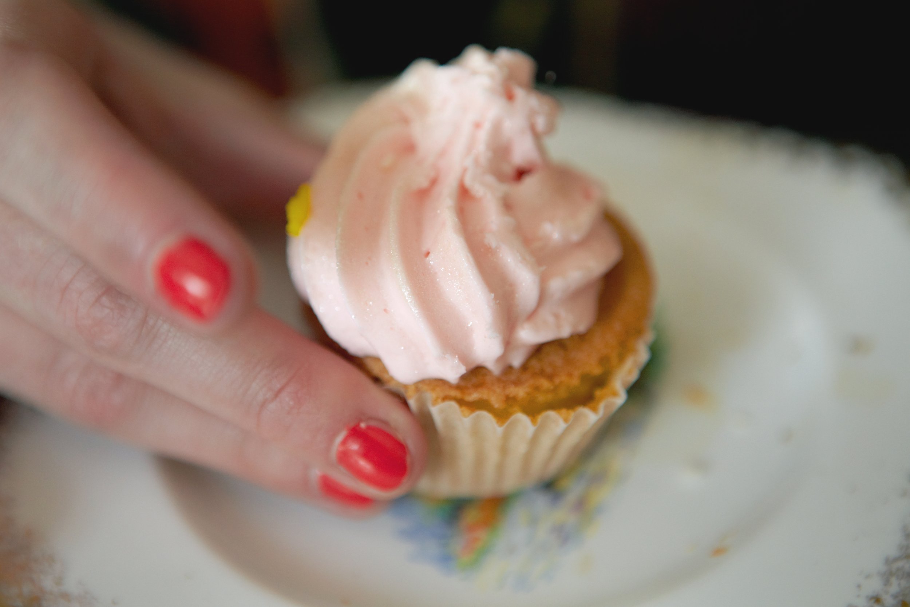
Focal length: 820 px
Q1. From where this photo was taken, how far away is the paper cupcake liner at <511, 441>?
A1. The picture puts the paper cupcake liner at <511, 441> at a depth of 13.5 cm.

